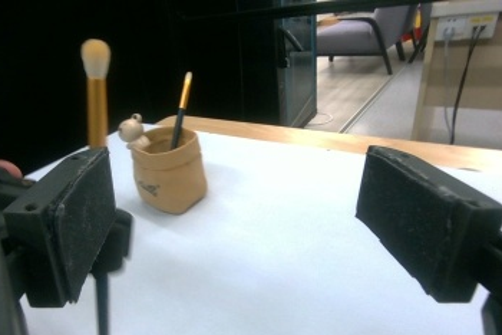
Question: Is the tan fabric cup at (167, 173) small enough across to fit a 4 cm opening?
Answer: no

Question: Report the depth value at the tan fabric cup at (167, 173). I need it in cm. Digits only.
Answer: 32.0

